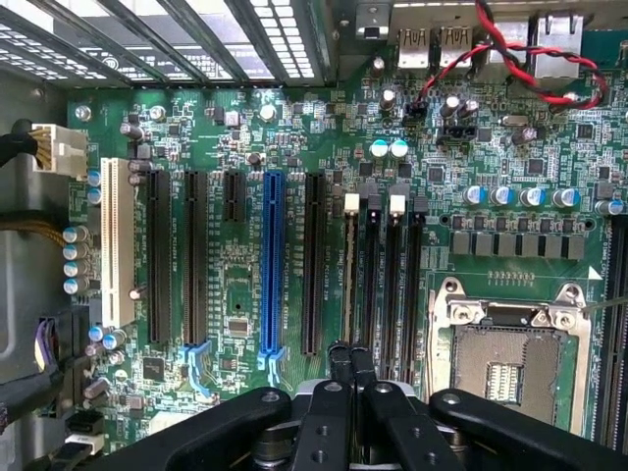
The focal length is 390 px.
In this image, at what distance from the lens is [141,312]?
0.209 metres

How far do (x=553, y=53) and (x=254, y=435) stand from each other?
169 millimetres

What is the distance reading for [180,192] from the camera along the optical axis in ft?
0.661

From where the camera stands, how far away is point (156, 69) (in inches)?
6.98

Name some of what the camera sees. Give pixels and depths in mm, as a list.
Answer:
- ram (349, 274): 172 mm

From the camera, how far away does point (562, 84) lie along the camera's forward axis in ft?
0.521

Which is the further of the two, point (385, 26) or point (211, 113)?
point (211, 113)

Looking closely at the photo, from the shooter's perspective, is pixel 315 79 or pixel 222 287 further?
pixel 222 287

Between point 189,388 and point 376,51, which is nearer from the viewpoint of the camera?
point 376,51

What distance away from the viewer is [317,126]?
192 mm

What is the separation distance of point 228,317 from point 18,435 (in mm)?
122

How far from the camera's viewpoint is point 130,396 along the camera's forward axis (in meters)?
0.213

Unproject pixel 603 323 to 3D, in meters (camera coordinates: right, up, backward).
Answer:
(0.139, -0.040, -0.182)

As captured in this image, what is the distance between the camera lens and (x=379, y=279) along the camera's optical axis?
0.192 metres

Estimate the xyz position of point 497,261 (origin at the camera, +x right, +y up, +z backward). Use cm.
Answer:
(8.9, -1.0, -18.6)

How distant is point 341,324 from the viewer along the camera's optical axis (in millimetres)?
195

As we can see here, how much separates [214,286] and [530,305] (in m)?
0.155

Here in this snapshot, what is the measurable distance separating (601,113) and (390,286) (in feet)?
0.415
